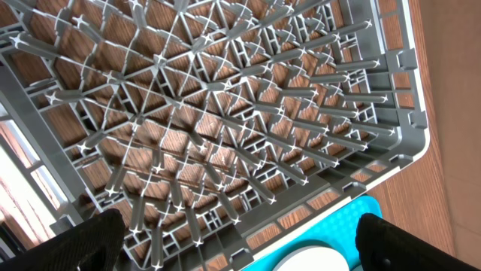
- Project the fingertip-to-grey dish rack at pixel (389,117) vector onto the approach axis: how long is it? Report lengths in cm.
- It's 32 centimetres.
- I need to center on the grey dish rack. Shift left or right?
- The grey dish rack? right.
